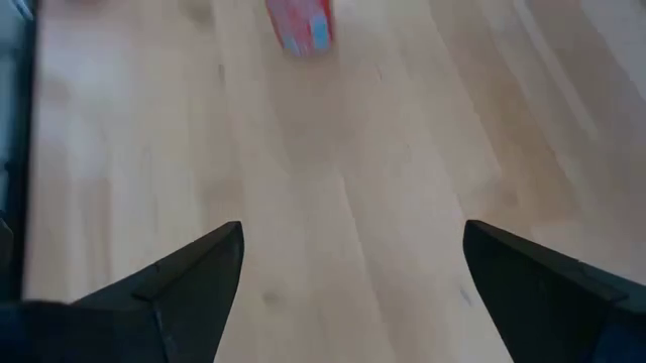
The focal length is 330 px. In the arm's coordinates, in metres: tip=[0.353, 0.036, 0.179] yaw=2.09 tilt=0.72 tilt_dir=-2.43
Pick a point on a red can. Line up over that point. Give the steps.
Red can: pixel (301, 16)
Going straight down, the gripper lands at: (372, 274)
Offset right in the image ≈ -0.054 m
Offset up in the image ≈ 0.230 m
Image right, in the arm's axes = (cos(yaw), sin(yaw)) = (cos(2.09), sin(2.09)) = (-0.496, 0.868)
Image up, in the arm's axes = (-sin(yaw), cos(yaw)) = (-0.868, -0.496)
Move = offset right × image right + offset up × image up = -0.054 × (-0.496, 0.868) + 0.230 × (-0.868, -0.496) = (-0.173, -0.161) m
Target = tip + move = (0.353, 0.036) + (-0.173, -0.161) = (0.180, -0.125) m
Length of the move = √((-0.173)² + (-0.161)²) = 0.236 m
Lined up before the move (within 0.02 m)? 0.236 ≥ 0.02, so no
